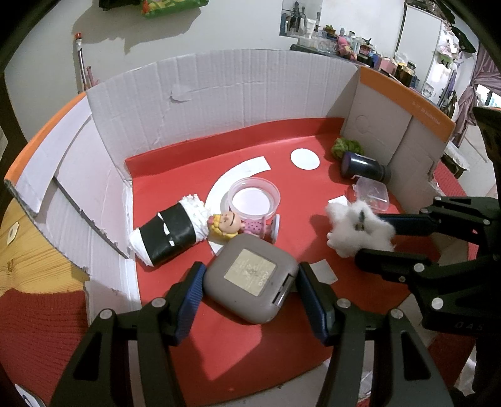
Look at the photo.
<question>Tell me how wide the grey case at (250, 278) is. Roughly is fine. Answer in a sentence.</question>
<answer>Measured across, the grey case at (250, 278) comes to 0.05 m.</answer>
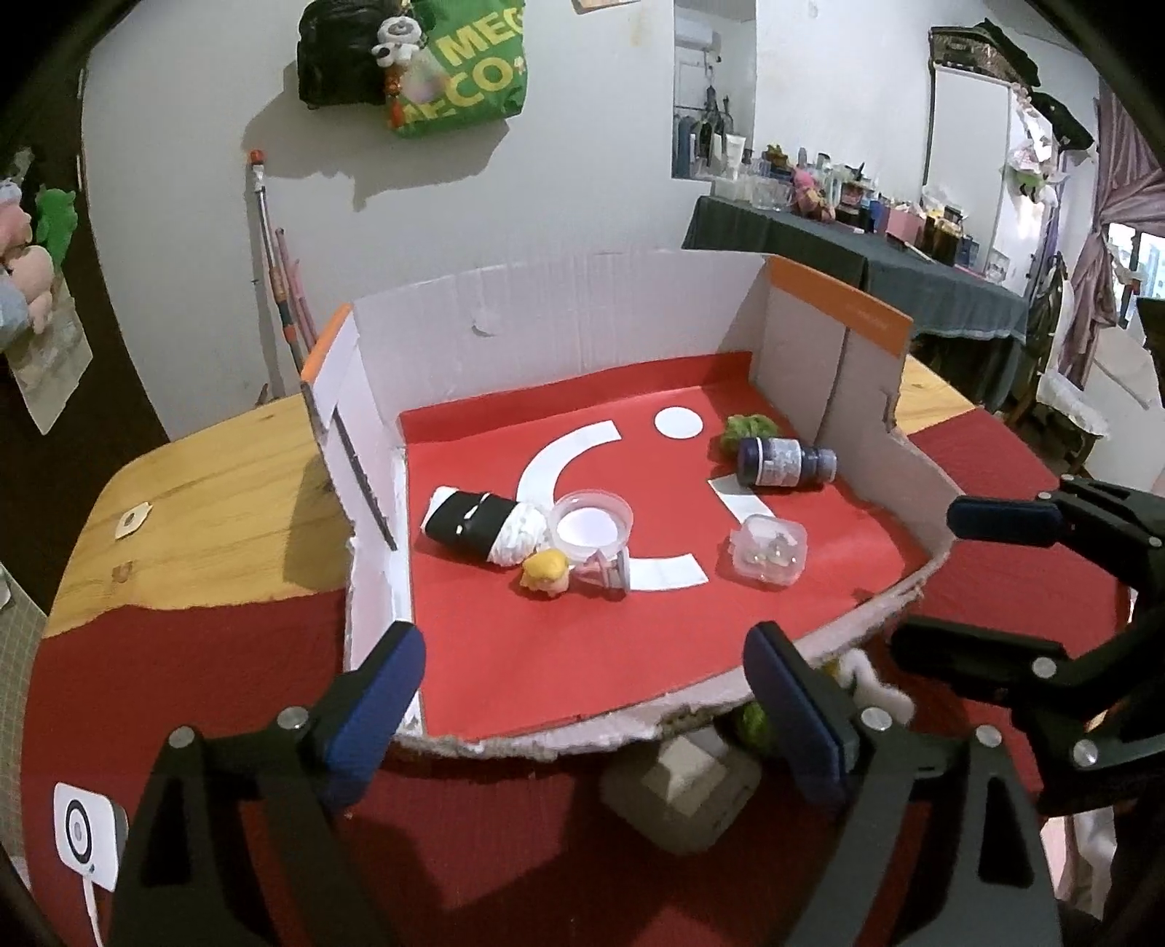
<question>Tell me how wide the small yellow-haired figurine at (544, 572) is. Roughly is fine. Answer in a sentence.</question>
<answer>Measured across, the small yellow-haired figurine at (544, 572) comes to 0.02 m.</answer>
